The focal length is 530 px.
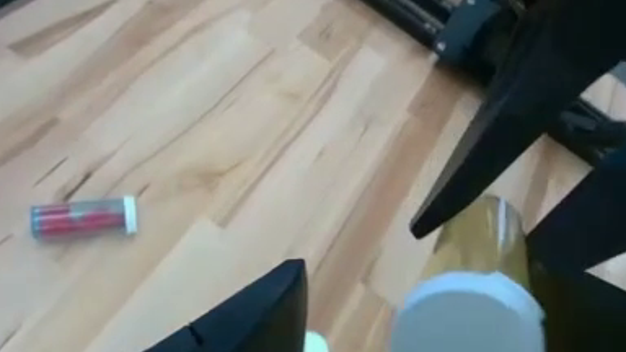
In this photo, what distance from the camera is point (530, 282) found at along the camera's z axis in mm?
103

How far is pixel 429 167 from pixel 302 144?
129 mm

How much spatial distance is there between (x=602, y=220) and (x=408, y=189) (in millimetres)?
363

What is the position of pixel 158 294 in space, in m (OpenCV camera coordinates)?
(-0.105, 0.082, 0.375)

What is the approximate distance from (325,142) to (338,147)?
1.3 centimetres

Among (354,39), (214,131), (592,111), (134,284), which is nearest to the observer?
(134,284)

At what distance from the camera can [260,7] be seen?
543 millimetres

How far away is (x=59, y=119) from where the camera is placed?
0.416m

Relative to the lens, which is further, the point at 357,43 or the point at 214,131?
the point at 357,43

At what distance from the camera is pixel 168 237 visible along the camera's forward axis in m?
0.397

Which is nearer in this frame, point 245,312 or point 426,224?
point 245,312

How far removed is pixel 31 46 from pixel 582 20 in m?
0.437

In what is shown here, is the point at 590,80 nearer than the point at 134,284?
Yes

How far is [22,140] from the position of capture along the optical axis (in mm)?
400

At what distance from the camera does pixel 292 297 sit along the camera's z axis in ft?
0.293

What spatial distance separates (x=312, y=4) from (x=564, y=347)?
20.85 inches

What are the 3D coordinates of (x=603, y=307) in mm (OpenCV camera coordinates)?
(44, 20, 75)

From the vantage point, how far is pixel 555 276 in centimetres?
9.1

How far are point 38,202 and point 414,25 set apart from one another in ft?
1.353

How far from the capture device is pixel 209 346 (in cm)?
7.0

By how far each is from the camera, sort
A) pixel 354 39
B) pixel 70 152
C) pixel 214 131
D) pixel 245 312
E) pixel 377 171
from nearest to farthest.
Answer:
pixel 245 312, pixel 70 152, pixel 214 131, pixel 377 171, pixel 354 39

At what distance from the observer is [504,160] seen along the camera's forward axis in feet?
0.402

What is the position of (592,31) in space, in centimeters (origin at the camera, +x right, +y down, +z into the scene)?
(6.1, -3.1, 10.9)
